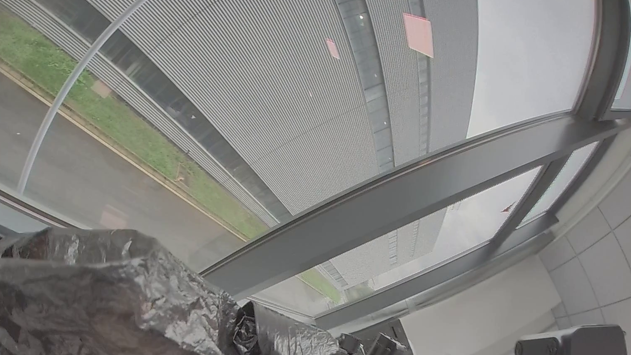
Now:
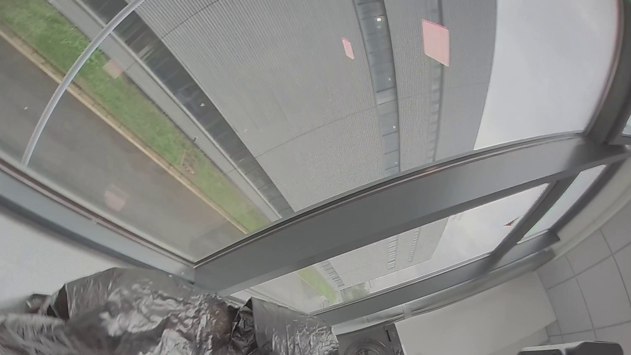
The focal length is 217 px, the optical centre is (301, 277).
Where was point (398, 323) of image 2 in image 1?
[402, 318]
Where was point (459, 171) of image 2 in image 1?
[453, 162]
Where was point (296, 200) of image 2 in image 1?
[293, 203]
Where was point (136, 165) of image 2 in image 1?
[131, 182]
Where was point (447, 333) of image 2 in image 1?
[454, 323]
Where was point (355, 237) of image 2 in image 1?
[354, 236]
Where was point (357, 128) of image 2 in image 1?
[347, 127]
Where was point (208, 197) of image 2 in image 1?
[205, 208]
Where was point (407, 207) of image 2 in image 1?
[404, 201]
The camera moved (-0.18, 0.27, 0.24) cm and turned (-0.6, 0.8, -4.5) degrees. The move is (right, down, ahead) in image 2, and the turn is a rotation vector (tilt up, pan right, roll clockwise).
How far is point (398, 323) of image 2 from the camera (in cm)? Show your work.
In image 1: (402, 318)
Lens distortion: small
With the camera's turn undone = (402, 318) rotated by (0.6, -0.8, 4.5) degrees = (395, 323)
Disparity in x = 395 − 398 = -3 px, too small to triangulate
Depth ≈ 218.1 cm
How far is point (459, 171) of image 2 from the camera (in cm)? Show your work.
In image 1: (453, 162)
Lens distortion: too large to triangulate
Depth ≈ 57.9 cm
